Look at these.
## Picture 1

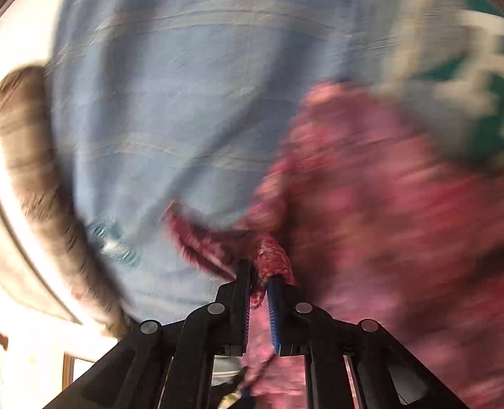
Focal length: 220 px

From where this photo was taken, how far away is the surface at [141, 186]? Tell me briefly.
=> That's 0.297 m.
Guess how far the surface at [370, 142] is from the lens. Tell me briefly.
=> Estimated at 0.102 m.
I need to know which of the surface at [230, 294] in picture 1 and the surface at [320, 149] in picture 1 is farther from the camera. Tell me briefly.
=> My answer is the surface at [320, 149] in picture 1.
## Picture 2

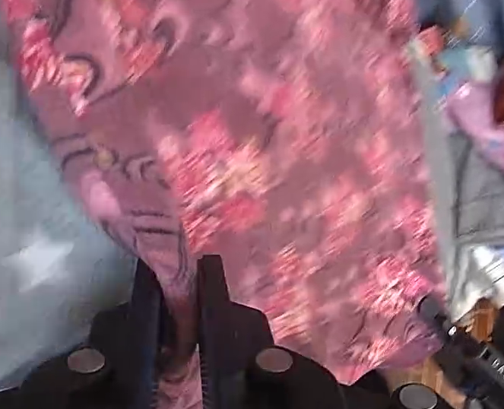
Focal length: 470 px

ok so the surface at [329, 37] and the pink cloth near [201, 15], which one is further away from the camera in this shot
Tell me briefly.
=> The surface at [329, 37] is the farther one.
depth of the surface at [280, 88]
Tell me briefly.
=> Maybe 0.224 m.
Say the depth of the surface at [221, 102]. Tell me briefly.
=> Close to 0.183 m.
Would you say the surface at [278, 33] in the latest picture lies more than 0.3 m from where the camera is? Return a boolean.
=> False
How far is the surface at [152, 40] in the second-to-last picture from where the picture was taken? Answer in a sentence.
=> The camera is 0.182 m from the surface at [152, 40] in the second-to-last picture.
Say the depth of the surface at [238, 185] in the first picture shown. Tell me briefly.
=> It's about 0.279 m away.
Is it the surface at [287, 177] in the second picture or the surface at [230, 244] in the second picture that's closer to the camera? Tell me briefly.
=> That's the surface at [230, 244] in the second picture.
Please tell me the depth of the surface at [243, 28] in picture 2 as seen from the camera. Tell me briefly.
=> That's 0.198 m.
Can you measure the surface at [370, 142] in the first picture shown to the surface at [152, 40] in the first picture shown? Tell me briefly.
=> Straight line: 0.255 m.
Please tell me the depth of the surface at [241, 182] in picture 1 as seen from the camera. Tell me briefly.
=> It's 0.277 m away.
